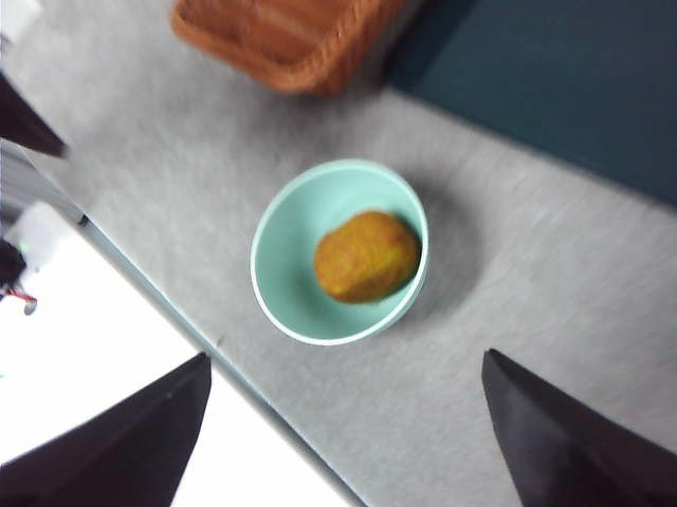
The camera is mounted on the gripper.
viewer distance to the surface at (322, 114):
40.1 cm
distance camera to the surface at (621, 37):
32.1 cm
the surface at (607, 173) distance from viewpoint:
29.6 cm
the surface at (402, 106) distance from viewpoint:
37.4 cm
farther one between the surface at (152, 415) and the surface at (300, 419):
The surface at (300, 419)
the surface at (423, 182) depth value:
34.7 cm
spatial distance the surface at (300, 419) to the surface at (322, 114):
24.3 cm
